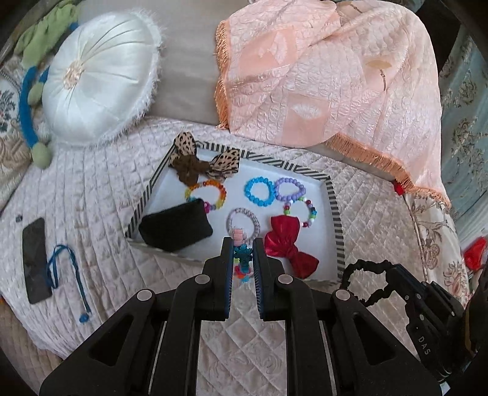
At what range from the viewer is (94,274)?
0.196 meters

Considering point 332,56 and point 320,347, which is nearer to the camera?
point 320,347

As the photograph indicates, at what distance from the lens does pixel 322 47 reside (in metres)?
0.320

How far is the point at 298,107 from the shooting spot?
39.1 cm

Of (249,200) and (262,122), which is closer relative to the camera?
(249,200)

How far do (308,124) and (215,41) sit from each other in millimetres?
307

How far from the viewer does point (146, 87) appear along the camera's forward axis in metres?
0.318

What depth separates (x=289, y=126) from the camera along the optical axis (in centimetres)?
42.2

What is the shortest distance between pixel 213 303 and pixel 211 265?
2.6cm

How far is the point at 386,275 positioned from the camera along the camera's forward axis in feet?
0.465

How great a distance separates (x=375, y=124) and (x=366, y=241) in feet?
0.970

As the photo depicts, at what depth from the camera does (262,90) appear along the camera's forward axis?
37.0 centimetres

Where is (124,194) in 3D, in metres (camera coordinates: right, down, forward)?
(-0.210, -0.010, 0.292)

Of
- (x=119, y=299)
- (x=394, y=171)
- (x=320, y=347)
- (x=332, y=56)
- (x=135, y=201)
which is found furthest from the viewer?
(x=394, y=171)

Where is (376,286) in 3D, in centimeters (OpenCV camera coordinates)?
(26.9, 17.2, 27.5)

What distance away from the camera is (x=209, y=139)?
42.2 cm
